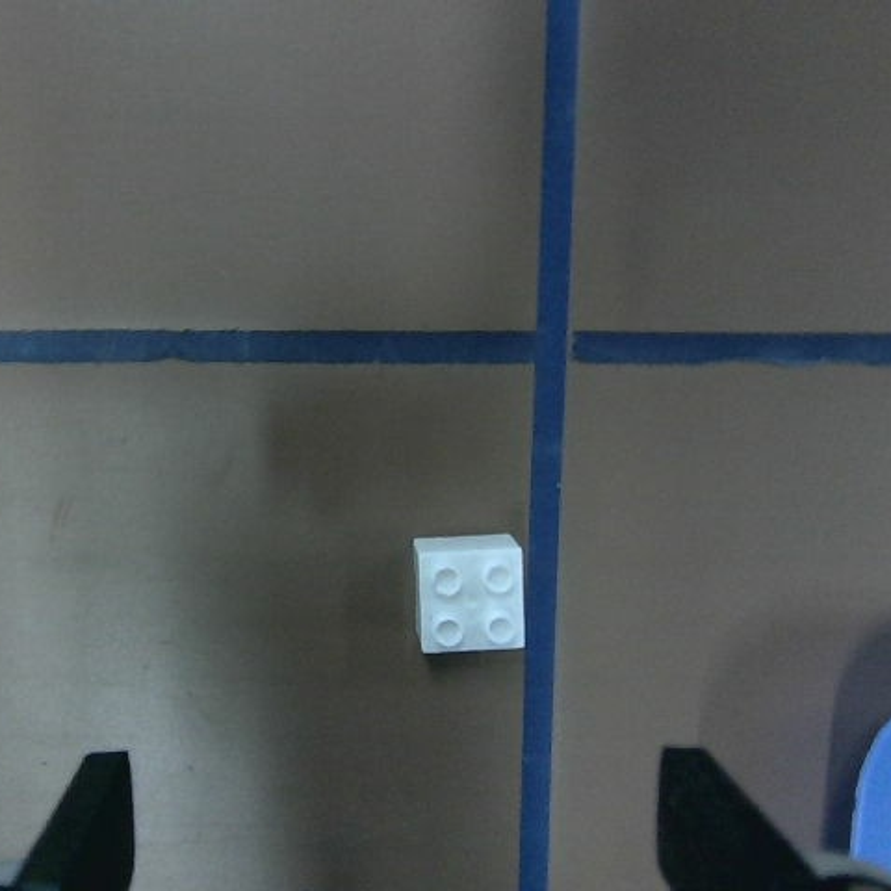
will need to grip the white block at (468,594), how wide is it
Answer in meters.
Maybe 0.030 meters.
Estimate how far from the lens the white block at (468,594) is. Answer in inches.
Estimated at 9.6 inches.
